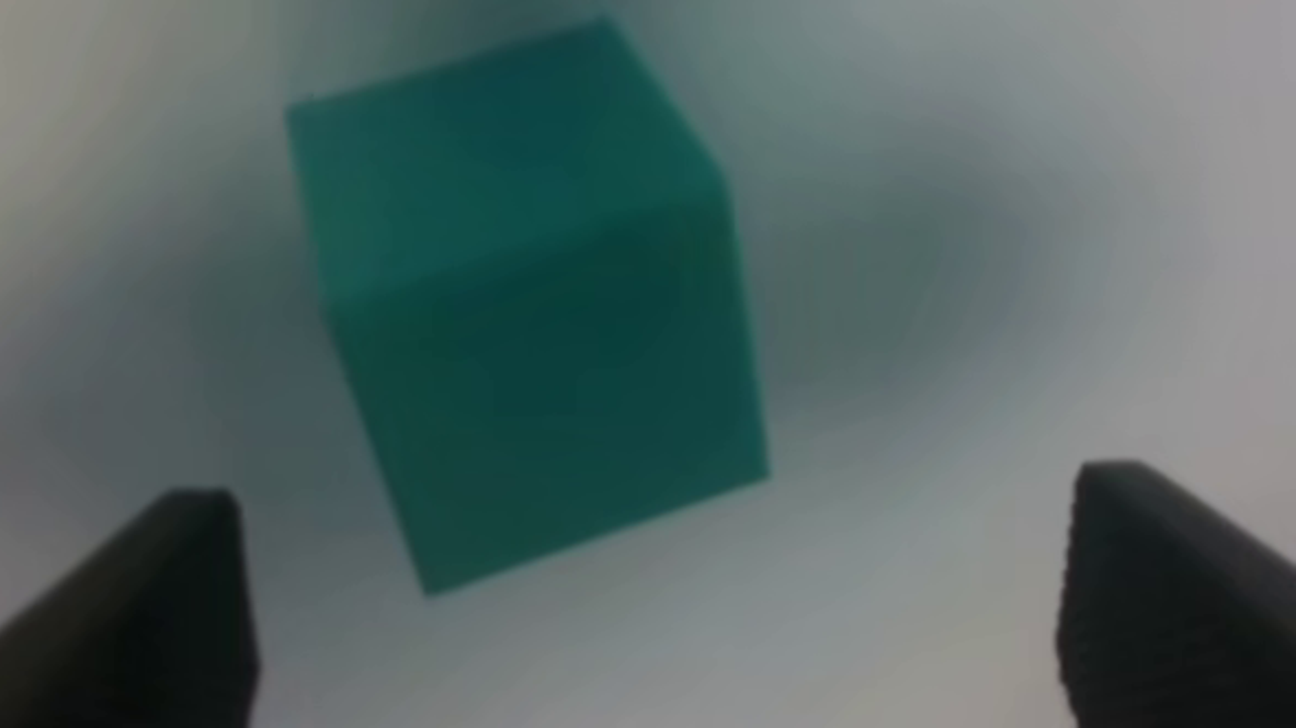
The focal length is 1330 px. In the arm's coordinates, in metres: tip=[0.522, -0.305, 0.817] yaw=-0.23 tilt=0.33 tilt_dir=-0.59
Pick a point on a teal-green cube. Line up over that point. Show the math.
Teal-green cube: pixel (518, 211)
Where the gripper would land: (543, 374)
Error right in the picture ≈ 0.000 m
Error up in the picture ≈ 0.016 m
Picture right, in the arm's axes = (cos(yaw), sin(yaw)) = (cos(-0.23), sin(-0.23)) = (0.974, -0.228)
Picture up, in the arm's axes = (-sin(yaw), cos(yaw)) = (0.228, 0.974)
Move = error right × picture right + error up × picture up = 0.000 × (0.974, -0.228) + 0.016 × (0.228, 0.974) = (0.004, 0.016) m
Goal = tip + move = (0.522, -0.305) + (0.004, 0.016) = (0.526, -0.289) m
Distance to move = √(0.004² + 0.016²) = 0.016 m
Already lined up (within 0.02 m)? 0.016 < 0.02, so yes
